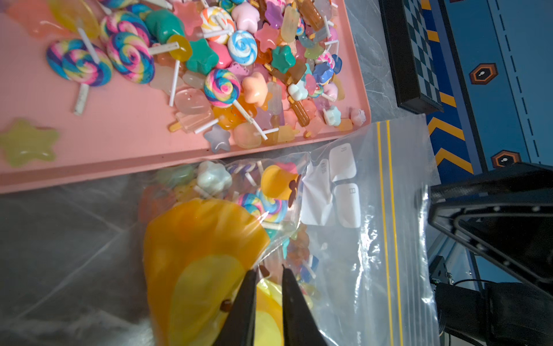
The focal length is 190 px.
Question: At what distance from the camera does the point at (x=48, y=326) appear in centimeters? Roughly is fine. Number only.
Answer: 9

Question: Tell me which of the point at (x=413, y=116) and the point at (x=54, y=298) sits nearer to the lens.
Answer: point at (x=54, y=298)

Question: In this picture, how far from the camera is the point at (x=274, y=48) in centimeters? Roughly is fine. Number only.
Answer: 18

